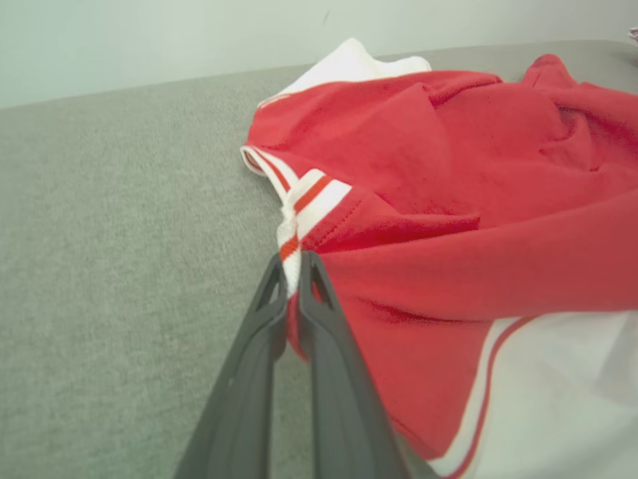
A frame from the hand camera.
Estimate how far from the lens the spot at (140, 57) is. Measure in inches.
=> 15.1 in
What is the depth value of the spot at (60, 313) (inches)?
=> 4.9 in
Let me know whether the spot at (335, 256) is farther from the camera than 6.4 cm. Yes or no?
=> yes
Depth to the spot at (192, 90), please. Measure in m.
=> 0.256 m
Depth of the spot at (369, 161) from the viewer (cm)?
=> 17.2 cm
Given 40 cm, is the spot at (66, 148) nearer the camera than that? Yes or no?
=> yes
